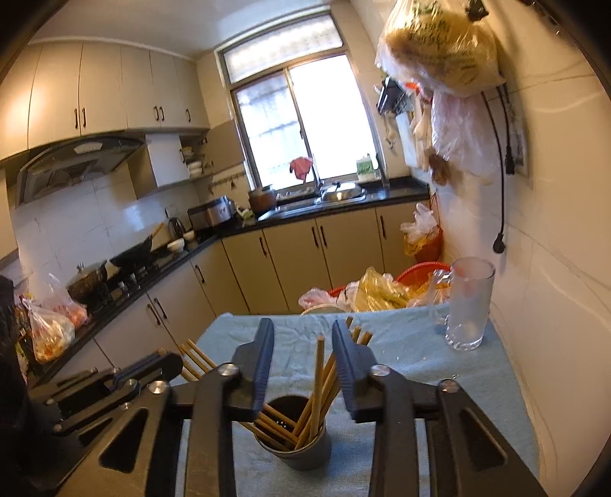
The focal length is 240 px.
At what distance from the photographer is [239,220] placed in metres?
1.795

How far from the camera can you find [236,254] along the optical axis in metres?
1.631

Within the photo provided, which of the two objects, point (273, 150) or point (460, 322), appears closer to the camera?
point (460, 322)

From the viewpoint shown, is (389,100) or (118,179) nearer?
(389,100)

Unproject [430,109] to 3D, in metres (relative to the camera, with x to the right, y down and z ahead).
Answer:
(0.415, -0.498, 0.548)

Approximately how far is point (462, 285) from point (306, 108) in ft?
6.197

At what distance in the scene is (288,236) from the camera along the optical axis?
147.3 centimetres

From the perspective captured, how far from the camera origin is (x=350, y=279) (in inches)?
58.91

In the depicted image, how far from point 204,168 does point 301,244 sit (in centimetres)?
128.7

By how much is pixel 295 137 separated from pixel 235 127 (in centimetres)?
53.4

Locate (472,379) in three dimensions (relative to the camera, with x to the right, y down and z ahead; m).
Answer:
(0.272, 0.183, 0.264)

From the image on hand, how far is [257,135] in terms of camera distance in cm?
186.2

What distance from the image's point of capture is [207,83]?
157.2 cm

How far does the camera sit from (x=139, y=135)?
1.133m

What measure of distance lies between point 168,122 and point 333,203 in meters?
1.353

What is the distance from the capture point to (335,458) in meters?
0.231

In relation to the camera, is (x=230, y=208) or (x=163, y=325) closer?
(x=163, y=325)

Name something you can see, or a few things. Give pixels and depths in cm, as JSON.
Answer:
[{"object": "grey cup", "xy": [301, 453], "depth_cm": 18.7}, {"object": "blue-towelled table", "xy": [412, 351], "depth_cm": 36.9}, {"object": "wooden chopsticks", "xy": [305, 412], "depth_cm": 21.7}]
